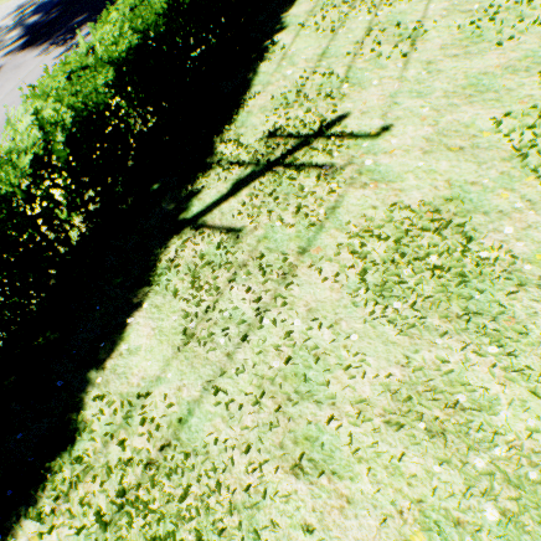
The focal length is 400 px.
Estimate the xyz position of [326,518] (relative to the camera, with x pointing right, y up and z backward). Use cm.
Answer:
(49, -216, -326)

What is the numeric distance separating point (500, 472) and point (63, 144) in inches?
262

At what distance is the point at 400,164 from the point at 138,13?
5.50 metres

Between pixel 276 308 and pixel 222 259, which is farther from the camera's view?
pixel 222 259

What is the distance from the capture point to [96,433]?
171 inches

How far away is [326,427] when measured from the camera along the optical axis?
149 inches

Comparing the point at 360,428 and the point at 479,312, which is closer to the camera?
the point at 360,428

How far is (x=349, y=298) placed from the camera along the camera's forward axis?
15.6 ft

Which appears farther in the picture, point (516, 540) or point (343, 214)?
point (343, 214)

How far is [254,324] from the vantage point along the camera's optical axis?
4.80 m

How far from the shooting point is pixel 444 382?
12.4ft

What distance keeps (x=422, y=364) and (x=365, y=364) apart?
54 cm

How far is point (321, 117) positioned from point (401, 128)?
4.77 ft

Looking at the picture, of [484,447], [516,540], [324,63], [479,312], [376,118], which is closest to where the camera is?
[516,540]

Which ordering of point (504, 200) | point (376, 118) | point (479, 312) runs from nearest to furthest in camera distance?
point (479, 312) → point (504, 200) → point (376, 118)

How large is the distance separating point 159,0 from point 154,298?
6160mm

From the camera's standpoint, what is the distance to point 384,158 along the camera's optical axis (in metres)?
6.26

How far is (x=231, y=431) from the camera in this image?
3990mm

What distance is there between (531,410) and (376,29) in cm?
814

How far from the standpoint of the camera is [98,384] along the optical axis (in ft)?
15.9

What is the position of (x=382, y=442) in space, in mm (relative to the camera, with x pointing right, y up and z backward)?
(1025, -1596, -3587)

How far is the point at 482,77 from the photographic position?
22.6 ft

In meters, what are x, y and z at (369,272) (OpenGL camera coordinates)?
(1.16, -0.06, -4.93)
